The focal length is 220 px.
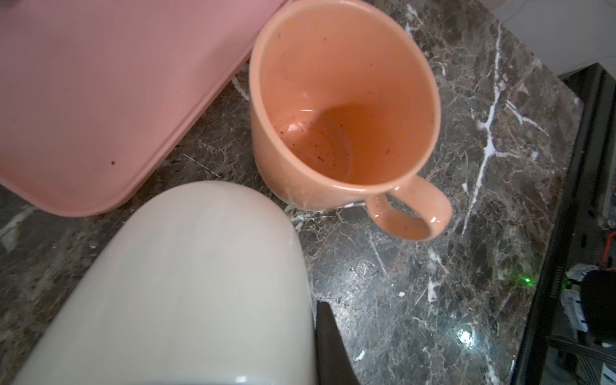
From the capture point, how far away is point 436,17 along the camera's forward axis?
0.818 ft

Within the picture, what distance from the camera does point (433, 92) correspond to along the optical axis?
0.107m

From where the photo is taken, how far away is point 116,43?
0.162 metres

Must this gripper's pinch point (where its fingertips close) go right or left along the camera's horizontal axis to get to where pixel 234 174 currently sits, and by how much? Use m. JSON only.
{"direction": "left", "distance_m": 0.055}

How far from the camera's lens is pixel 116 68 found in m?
0.159

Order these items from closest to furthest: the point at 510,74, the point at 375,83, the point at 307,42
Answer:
the point at 307,42
the point at 375,83
the point at 510,74

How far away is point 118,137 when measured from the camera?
0.500ft

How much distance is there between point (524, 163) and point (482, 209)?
86mm

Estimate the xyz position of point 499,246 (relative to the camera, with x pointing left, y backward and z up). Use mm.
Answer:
(-196, -218, -51)

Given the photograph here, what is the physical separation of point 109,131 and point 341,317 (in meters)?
0.214

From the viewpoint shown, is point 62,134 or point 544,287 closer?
point 62,134

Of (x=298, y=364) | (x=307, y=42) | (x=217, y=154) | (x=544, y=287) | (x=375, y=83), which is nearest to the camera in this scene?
(x=298, y=364)

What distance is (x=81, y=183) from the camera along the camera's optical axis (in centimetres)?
14.3

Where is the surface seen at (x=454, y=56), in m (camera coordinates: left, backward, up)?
(-0.170, -0.246, 0.144)

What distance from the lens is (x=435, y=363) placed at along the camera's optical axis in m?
0.183

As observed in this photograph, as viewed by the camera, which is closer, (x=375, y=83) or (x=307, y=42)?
(x=307, y=42)

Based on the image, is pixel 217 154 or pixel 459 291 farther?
pixel 459 291

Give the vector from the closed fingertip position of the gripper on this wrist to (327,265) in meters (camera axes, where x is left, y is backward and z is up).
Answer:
(-0.018, -0.081, -0.004)

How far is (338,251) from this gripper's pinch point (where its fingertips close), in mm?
89

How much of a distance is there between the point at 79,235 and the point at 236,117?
0.423ft

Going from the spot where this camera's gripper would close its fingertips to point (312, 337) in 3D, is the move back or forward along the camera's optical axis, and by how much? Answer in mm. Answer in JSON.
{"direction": "back", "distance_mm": 21}

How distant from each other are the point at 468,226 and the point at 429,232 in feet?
0.470

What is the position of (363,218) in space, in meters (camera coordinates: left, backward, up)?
(-0.050, -0.189, -0.022)

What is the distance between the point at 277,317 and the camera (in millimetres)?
66

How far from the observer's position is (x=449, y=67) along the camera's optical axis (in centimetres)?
24.1

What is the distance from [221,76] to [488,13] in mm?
337

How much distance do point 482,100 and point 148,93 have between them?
331 mm
